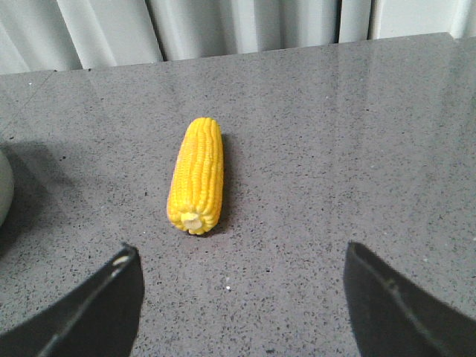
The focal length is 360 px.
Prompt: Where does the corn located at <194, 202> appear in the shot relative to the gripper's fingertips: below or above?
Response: The corn located at <194, 202> appears above the gripper's fingertips in the shot.

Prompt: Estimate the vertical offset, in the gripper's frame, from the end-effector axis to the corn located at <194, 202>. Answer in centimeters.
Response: Move 7.1 centimeters down.

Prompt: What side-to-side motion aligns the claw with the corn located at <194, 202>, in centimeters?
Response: It comes to 4.0 centimeters to the left.

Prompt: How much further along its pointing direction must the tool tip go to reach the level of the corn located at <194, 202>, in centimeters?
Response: Roughly 19.9 centimeters ahead of the tips.

